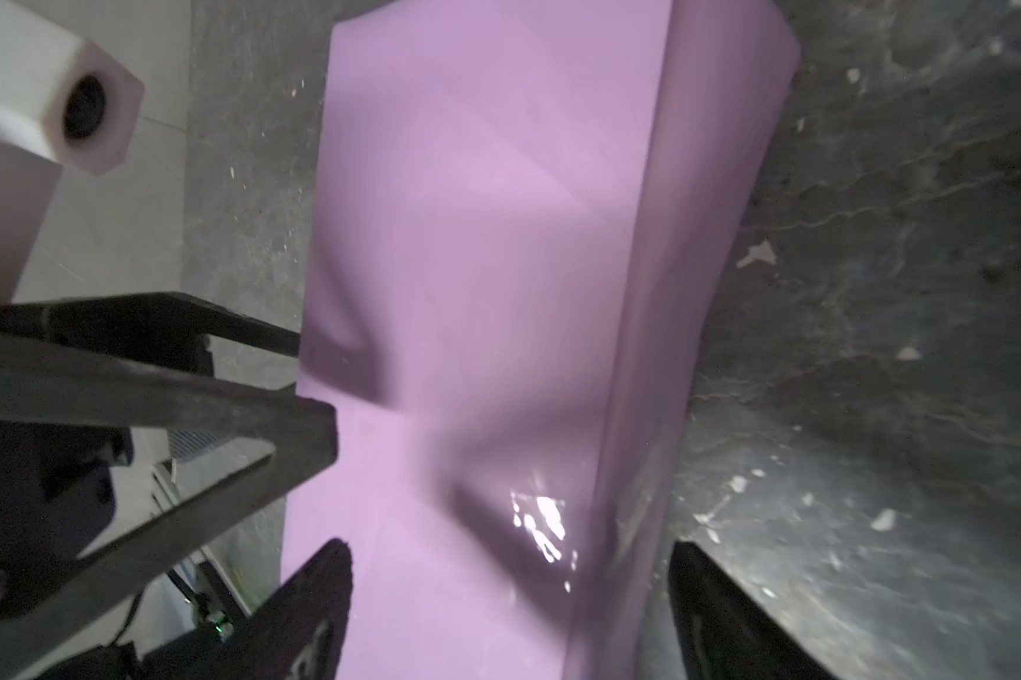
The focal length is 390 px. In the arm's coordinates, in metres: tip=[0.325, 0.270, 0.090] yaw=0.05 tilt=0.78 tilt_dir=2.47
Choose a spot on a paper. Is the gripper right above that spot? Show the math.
Paper: pixel (492, 255)
Where the gripper would land: (512, 555)
Offset right in the image ≈ -0.002 m
Offset up in the image ≈ 0.068 m
Image right, in the arm's axes = (cos(yaw), sin(yaw)) = (cos(0.05), sin(0.05)) = (0.999, 0.050)
Image up, in the arm's axes = (-sin(yaw), cos(yaw)) = (-0.050, 0.999)
Move = offset right · image right + offset up · image up = -0.002 · (0.999, 0.050) + 0.068 · (-0.050, 0.999) = (-0.005, 0.068) m
Goal = tip + move = (0.325, 0.270) + (-0.005, 0.068) = (0.320, 0.338) m
Distance to move = √((-0.005)² + 0.068²) = 0.068 m
Lined up (within 0.02 m)? 0.068 ≥ 0.02, so no
